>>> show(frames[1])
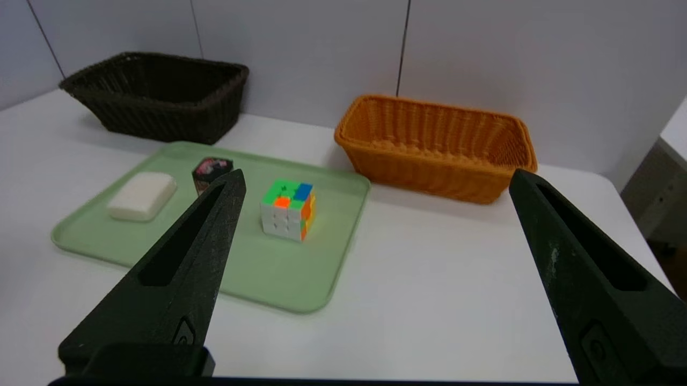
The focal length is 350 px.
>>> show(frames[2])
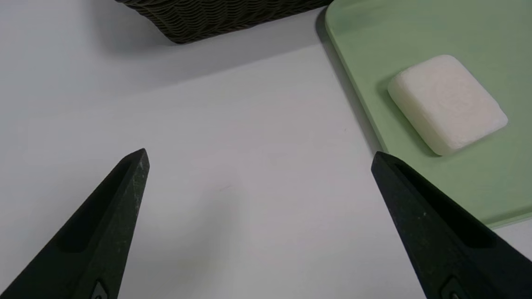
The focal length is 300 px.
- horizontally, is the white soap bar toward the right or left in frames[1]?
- Left.
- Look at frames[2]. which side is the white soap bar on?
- Right.
